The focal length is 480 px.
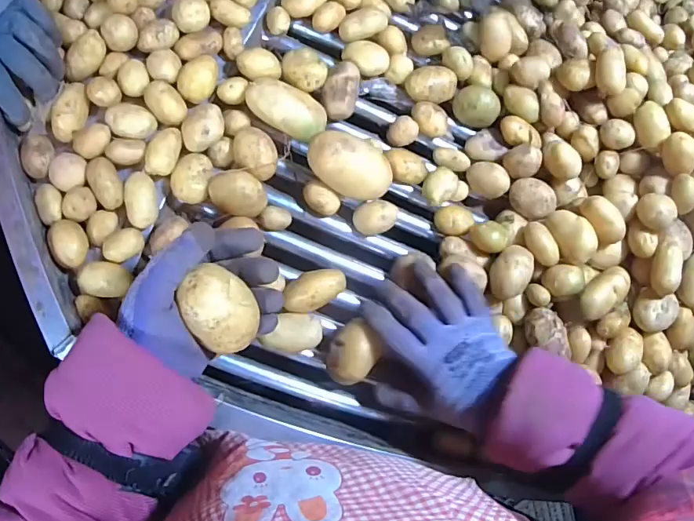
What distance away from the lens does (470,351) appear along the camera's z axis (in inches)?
15.15

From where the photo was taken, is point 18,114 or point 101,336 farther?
point 18,114

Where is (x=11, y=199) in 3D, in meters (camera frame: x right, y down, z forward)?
(-0.272, -0.038, 0.321)

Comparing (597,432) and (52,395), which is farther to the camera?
(597,432)

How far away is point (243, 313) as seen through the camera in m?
0.320

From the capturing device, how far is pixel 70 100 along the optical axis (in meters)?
0.358

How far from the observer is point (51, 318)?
0.326 meters

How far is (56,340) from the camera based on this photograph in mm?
325

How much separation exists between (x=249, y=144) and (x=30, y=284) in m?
0.223

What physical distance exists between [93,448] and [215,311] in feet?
0.414

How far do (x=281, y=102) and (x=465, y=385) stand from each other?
285 millimetres

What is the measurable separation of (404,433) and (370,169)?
0.274 metres

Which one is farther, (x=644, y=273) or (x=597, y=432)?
(x=644, y=273)

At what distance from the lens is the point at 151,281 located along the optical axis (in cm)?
29.8

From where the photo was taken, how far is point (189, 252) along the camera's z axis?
0.308m

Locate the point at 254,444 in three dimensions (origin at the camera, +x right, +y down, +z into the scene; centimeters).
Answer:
(-6.2, 12.8, 31.1)

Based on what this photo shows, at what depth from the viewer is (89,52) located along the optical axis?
36.8cm

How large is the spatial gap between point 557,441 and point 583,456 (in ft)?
0.111

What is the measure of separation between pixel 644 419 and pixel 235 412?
0.316 m

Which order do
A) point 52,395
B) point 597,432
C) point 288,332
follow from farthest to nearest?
point 288,332 → point 597,432 → point 52,395

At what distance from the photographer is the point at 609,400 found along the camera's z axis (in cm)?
33.1

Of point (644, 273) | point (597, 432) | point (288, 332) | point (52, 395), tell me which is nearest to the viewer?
point (52, 395)

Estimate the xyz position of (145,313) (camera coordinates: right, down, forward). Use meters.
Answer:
(-0.129, 0.038, 0.293)
